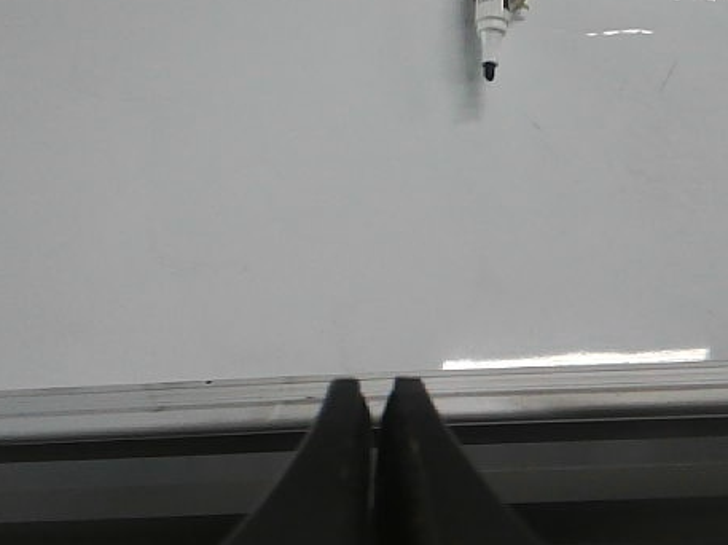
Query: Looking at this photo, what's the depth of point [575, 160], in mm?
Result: 337 millimeters, roughly.
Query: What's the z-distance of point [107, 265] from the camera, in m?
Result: Looks like 0.332 meters.
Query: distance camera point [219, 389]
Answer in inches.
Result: 12.7 inches from the camera.
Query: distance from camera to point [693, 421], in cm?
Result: It's roughly 31.9 centimeters from the lens.
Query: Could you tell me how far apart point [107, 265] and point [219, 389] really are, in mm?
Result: approx 71 millimeters
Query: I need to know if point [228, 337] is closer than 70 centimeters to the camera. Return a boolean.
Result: True
